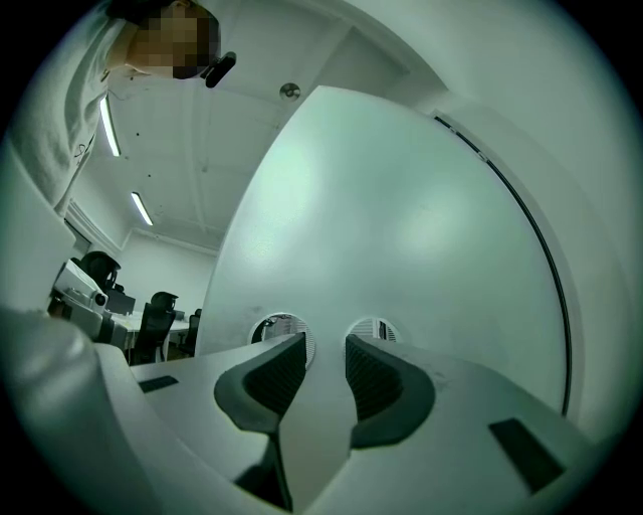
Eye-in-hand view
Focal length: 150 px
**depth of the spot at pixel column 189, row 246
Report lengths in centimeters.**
Approximately 390.6 cm

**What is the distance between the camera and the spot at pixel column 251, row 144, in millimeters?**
Approximately 1987 mm

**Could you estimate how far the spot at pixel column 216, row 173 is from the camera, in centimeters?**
Approximately 237.7 cm

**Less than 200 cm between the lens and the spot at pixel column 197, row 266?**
No

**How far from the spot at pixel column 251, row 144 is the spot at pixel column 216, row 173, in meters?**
Approximately 1.026 m

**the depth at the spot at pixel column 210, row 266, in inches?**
Approximately 164.9 in

